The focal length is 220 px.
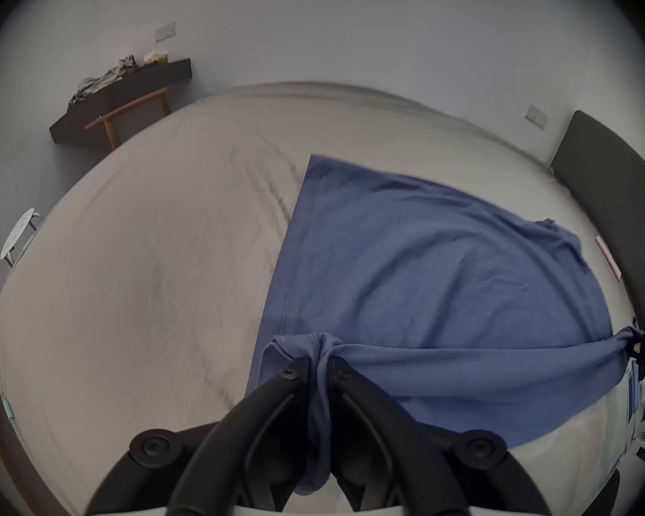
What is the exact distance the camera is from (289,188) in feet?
0.94

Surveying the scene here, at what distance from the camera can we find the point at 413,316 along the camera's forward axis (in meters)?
0.18

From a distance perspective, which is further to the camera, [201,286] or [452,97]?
[452,97]

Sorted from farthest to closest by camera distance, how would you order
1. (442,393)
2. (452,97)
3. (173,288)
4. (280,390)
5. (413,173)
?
(452,97)
(413,173)
(173,288)
(442,393)
(280,390)

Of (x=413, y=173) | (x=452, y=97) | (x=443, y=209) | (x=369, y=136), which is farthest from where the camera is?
(x=452, y=97)

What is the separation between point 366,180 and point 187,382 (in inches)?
12.53

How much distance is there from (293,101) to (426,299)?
0.75 m

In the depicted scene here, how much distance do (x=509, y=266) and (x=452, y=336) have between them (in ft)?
0.54

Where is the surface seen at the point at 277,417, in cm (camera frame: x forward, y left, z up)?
(6.1, 1.5, -5.5)

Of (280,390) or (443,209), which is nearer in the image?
(280,390)

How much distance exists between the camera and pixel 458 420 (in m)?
0.12

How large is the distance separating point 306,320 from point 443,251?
179mm

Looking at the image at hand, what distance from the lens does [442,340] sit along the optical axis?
166mm

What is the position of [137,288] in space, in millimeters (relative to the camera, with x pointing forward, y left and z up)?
(175, 196, -31)

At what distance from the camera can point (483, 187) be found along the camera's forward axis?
1.213 ft

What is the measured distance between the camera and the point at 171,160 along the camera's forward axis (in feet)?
1.13

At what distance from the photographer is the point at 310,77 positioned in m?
0.88

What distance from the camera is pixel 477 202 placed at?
305 millimetres

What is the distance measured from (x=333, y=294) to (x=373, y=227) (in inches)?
3.97

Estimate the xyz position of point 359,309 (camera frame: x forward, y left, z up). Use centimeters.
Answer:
(18.0, -3.1, -4.4)

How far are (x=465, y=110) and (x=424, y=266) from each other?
1193mm

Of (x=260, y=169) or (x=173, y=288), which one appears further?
(x=260, y=169)

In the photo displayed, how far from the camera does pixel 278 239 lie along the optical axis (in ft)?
0.75
